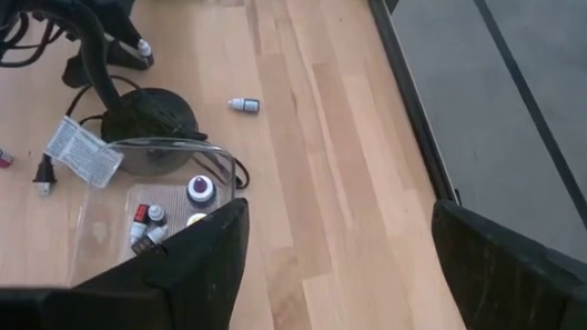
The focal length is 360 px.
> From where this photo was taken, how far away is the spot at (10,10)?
The camera is 28.1 cm from the spot at (10,10).
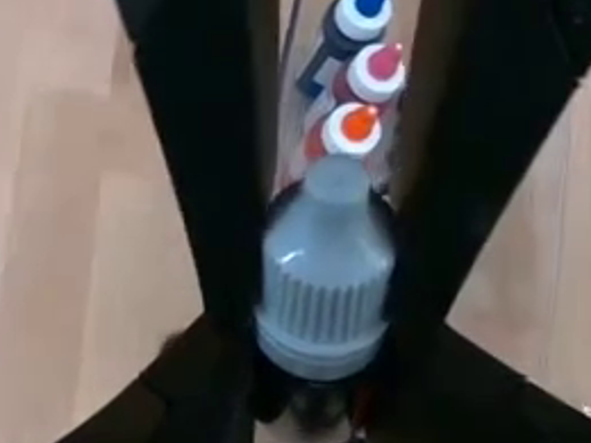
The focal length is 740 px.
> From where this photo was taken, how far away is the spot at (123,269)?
The camera is 42.5 cm from the spot at (123,269).
